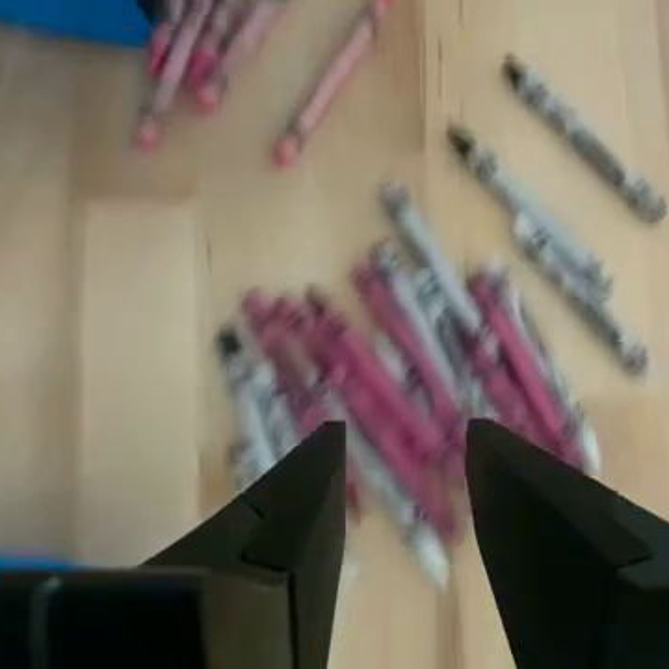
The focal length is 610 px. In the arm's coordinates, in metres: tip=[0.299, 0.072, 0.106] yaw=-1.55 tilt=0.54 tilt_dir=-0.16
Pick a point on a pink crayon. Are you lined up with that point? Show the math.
Pink crayon: pixel (357, 45)
Going straight down, the gripper lands at: (355, 442)
Offset right in the image ≈ 0.001 m
Offset up in the image ≈ 0.160 m
Image right, in the arm's axes = (cos(yaw), sin(yaw)) = (cos(-1.55), sin(-1.55)) = (0.021, -1.000)
Image up, in the arm's axes = (-sin(yaw), cos(yaw)) = (1.000, 0.021)
Move = offset right · image right + offset up · image up = 0.001 · (0.021, -1.000) + 0.160 · (1.000, 0.021) = (0.160, 0.002) m
Goal = tip + move = (0.299, 0.072) + (0.160, 0.002) = (0.459, 0.074) m
Distance to move = √(0.160² + 0.002²) = 0.160 m
Lined up (within 0.02 m)? 0.160 ≥ 0.02, so no
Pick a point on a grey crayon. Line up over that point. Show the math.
Grey crayon: pixel (640, 194)
Going straight down, the gripper lands at: (355, 442)
Offset right in the image ≈ 0.121 m
Offset up in the image ≈ 0.103 m
Image right, in the arm's axes = (cos(yaw), sin(yaw)) = (cos(-1.55), sin(-1.55)) = (0.021, -1.000)
Image up, in the arm's axes = (-sin(yaw), cos(yaw)) = (1.000, 0.021)
Move = offset right · image right + offset up · image up = 0.121 · (0.021, -1.000) + 0.103 · (1.000, 0.021) = (0.106, -0.119) m
Goal = tip + move = (0.299, 0.072) + (0.106, -0.119) = (0.405, -0.047) m
Distance to move = √(0.106² + (-0.119)²) = 0.159 m
Lined up before the move (within 0.02 m)? 0.159 ≥ 0.02, so no
